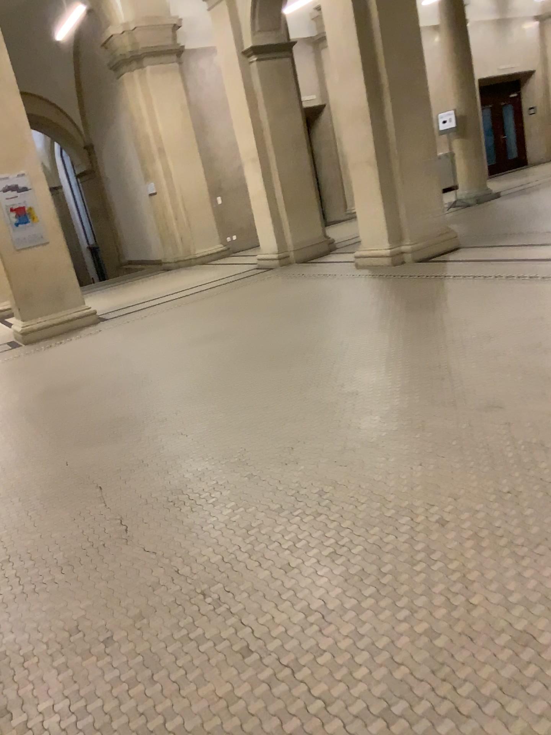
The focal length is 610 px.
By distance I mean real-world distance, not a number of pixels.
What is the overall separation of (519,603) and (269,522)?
1035 millimetres

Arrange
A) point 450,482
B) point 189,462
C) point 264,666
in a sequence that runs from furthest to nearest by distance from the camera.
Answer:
point 189,462, point 450,482, point 264,666

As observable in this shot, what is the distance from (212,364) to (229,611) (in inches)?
120

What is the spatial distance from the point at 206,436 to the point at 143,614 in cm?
152

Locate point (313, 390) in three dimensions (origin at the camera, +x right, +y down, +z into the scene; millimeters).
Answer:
(249, 199, 3910)

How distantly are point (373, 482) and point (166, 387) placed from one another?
238cm

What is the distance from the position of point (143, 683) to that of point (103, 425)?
8.25ft

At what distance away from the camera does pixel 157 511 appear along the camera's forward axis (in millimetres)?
2822

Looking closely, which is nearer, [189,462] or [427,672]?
[427,672]

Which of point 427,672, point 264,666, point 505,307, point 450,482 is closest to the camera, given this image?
point 427,672

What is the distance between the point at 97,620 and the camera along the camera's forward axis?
7.04ft

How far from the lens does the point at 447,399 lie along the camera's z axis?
3330mm

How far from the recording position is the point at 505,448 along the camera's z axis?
106 inches

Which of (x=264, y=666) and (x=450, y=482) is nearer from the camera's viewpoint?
(x=264, y=666)

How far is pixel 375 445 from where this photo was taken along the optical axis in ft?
9.80

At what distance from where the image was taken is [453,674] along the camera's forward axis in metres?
1.62

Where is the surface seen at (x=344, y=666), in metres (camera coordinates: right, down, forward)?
(0.20, 0.87, 1.72)

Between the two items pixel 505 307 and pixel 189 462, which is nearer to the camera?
pixel 189 462

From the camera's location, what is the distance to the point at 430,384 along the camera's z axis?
3582 millimetres

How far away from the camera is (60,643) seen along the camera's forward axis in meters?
2.07

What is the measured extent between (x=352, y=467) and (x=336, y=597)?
34.4 inches

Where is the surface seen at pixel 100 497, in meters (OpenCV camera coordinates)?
(-0.89, 0.70, 3.11)

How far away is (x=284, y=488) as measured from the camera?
2773 millimetres
